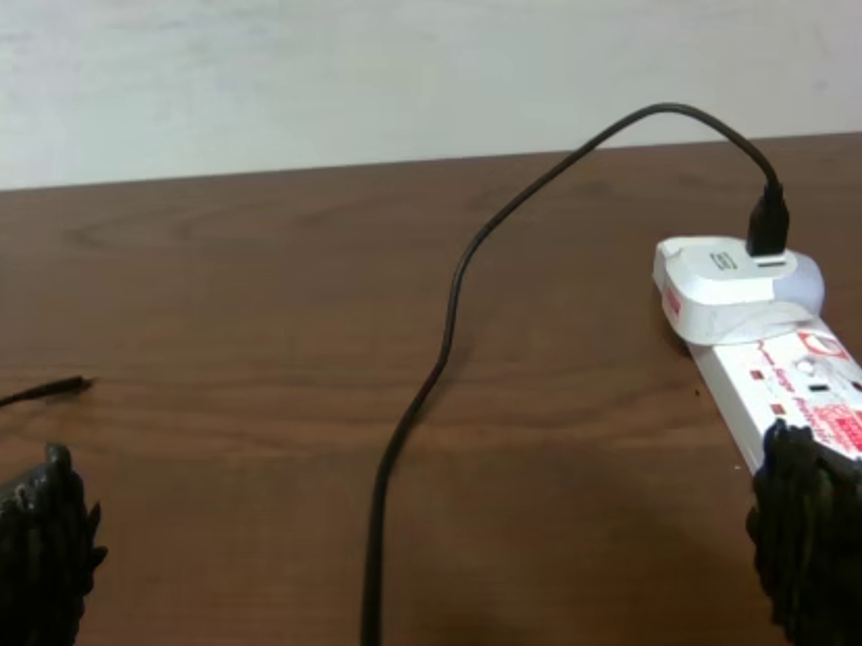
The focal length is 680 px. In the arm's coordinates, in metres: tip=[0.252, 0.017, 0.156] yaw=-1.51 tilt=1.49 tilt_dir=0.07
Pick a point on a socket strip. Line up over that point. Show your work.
Socket strip: pixel (819, 396)
Going straight down, the gripper lands: below the image
Gap right in the image ≈ 0.166 m
Gap up in the image ≈ 0.162 m
Image right, in the arm's axes = (cos(yaw), sin(yaw)) = (cos(-1.51), sin(-1.51)) = (0.061, -0.998)
Image up, in the arm's axes = (-sin(yaw), cos(yaw)) = (0.998, 0.061)
Move = gap right × image right + gap up × image up = 0.166 × (0.061, -0.998) + 0.162 × (0.998, 0.061) = (0.172, -0.156) m
Goal = tip + move = (0.252, 0.017) + (0.172, -0.156) = (0.424, -0.139) m
Length of the move = √(0.172² + (-0.156)²) = 0.232 m
Lined up already (within 0.02 m)? 0.232 ≥ 0.02, so no
